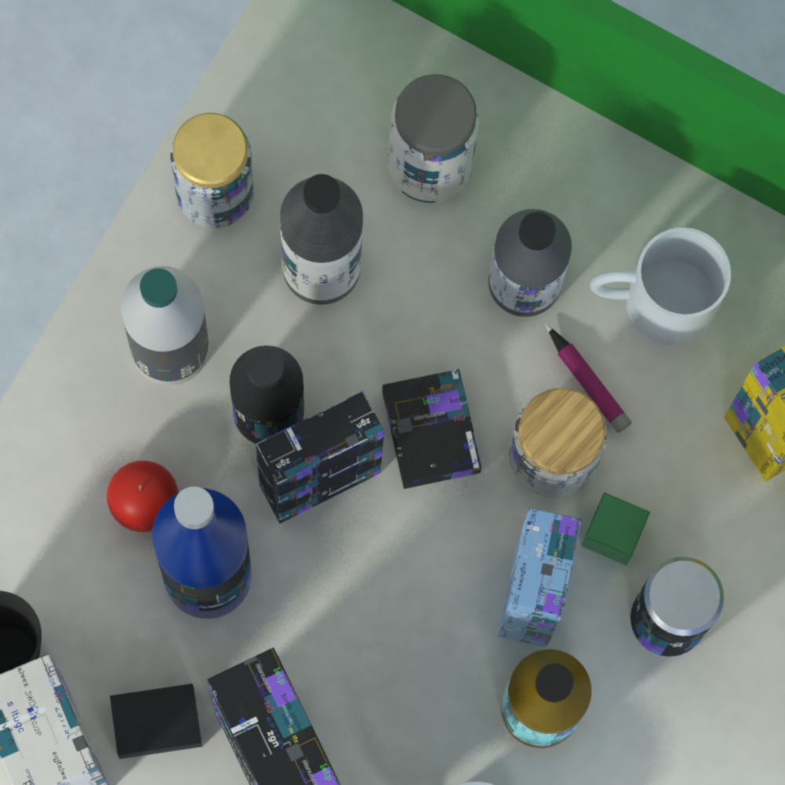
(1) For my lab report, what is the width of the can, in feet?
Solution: 0.2 feet
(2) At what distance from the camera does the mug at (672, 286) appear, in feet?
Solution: 8.7 feet
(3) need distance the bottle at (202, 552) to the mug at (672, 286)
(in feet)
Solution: 1.8 feet
